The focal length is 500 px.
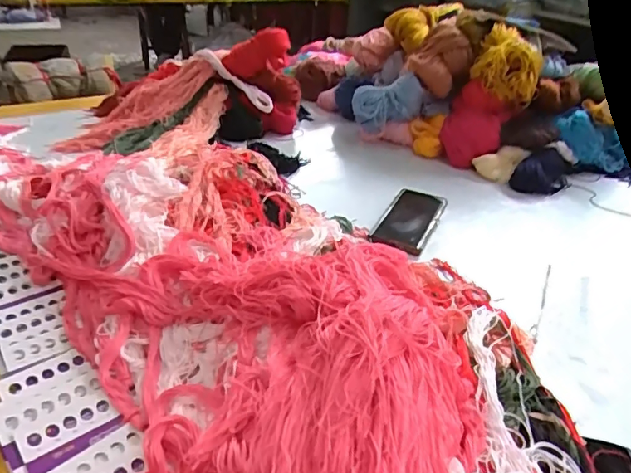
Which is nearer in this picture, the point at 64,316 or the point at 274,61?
the point at 64,316

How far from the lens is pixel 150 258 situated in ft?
1.706

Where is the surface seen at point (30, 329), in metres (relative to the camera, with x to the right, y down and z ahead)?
(-0.281, 0.092, 0.492)

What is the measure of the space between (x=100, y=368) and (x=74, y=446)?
7.2 cm

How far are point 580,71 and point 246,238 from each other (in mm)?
759

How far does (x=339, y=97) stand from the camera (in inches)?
42.43

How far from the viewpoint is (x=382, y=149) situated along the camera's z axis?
0.974 meters

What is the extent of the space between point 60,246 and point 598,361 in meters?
0.588

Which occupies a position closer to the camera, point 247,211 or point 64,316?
point 64,316

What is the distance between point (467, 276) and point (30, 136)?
32.36 inches

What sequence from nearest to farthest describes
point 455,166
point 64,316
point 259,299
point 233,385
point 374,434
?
point 374,434 → point 233,385 → point 259,299 → point 64,316 → point 455,166

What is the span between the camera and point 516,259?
675mm

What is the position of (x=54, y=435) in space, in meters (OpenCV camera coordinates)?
(-0.209, 0.159, 0.399)

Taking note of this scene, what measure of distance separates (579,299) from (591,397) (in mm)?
167

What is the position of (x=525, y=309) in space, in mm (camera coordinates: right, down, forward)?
(243, 85, 578)

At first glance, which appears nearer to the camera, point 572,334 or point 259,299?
point 259,299

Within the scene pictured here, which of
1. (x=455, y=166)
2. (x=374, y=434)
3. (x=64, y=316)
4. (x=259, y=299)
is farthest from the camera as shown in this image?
(x=455, y=166)

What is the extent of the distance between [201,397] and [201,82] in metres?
0.725

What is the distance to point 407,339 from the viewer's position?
378mm

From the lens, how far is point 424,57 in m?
0.932

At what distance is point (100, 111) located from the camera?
1026 mm

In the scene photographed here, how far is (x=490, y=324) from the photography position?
1.614 ft

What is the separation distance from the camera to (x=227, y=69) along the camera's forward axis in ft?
3.297
